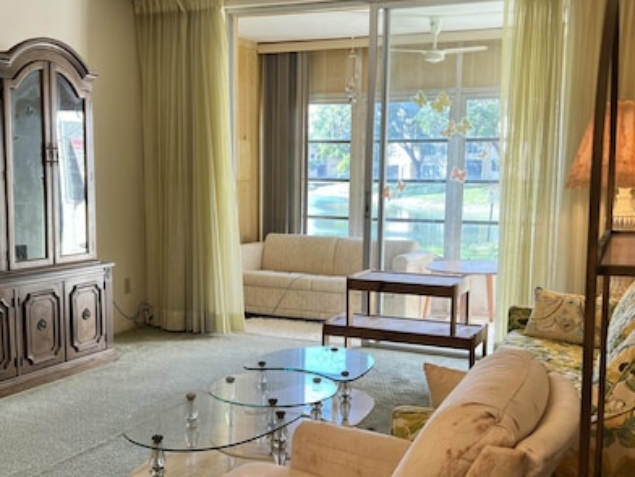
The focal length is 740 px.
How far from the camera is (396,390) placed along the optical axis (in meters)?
4.41

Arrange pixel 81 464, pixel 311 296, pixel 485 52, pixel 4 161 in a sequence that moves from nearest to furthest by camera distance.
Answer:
1. pixel 81 464
2. pixel 4 161
3. pixel 485 52
4. pixel 311 296

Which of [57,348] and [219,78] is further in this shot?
[219,78]

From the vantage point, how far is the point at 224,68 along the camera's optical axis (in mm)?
5673

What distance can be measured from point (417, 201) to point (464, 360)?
1190 millimetres

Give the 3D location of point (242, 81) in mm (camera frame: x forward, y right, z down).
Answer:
(7740, -787, -1626)

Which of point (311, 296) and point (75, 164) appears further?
point (311, 296)

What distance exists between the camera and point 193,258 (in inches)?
227

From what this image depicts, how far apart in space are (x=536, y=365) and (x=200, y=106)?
172 inches

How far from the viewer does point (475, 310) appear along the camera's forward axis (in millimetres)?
5643

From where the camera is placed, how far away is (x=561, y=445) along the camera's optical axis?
150 centimetres

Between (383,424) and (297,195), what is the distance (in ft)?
14.4

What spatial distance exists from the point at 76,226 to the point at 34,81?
935mm

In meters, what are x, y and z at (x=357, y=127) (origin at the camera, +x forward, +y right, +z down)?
(7.67, 0.41, -1.14)

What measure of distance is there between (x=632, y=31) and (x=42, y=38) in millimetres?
3496

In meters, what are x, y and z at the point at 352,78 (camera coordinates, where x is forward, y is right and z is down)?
(7.63, 0.35, -1.63)

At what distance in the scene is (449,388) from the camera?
2.20 metres

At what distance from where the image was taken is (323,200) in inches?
311

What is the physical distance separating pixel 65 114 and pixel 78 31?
36.4 inches

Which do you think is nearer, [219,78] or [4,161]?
[4,161]

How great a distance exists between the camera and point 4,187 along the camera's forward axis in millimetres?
4205

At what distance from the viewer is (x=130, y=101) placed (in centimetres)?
584

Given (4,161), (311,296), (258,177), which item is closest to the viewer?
(4,161)
